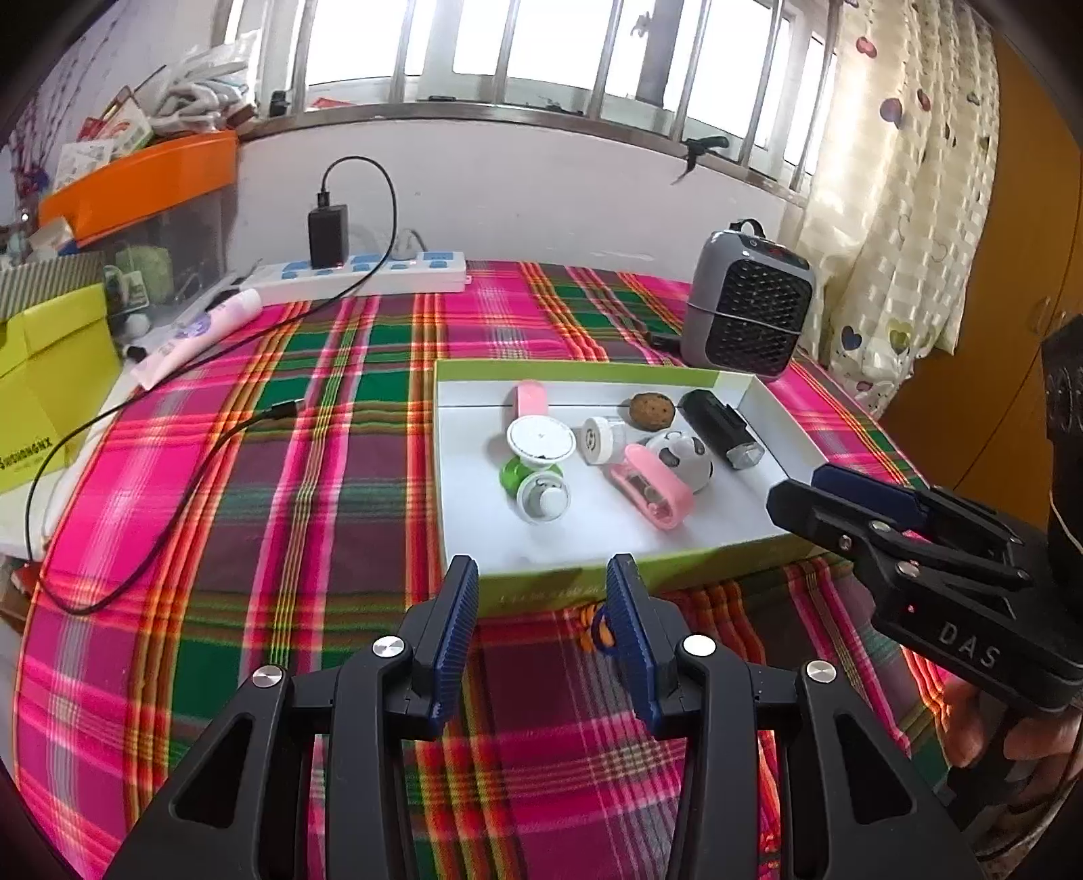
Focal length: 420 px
* **the white lid at (543, 441) width, estimated:** 3.3 cm
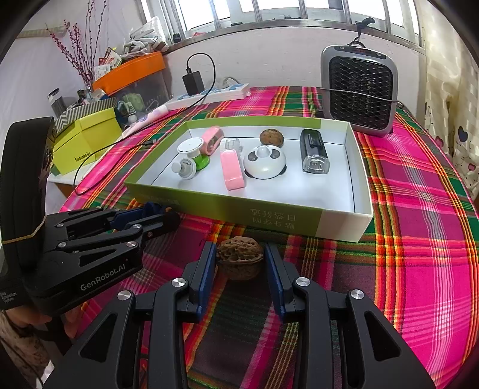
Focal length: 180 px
* **the pink case at (230, 162) width, estimated:** 1.8 cm
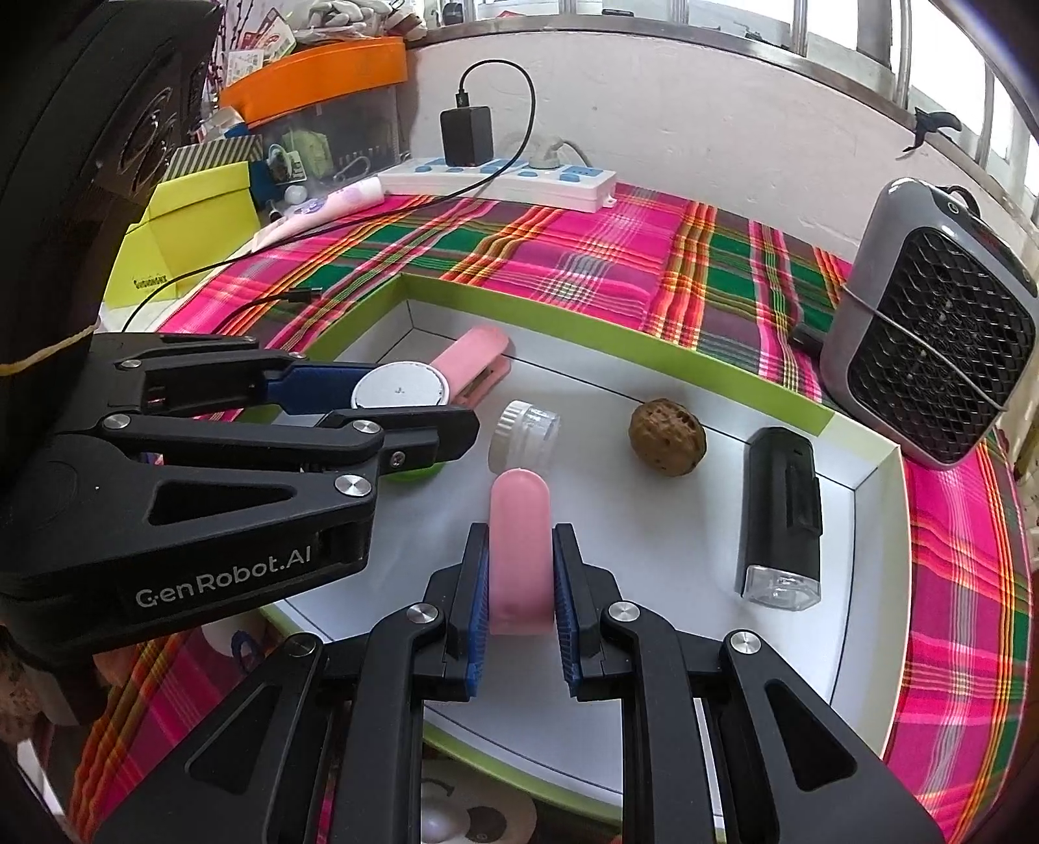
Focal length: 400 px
* **the pink clip at (521, 582) width, estimated:** 1.7 cm
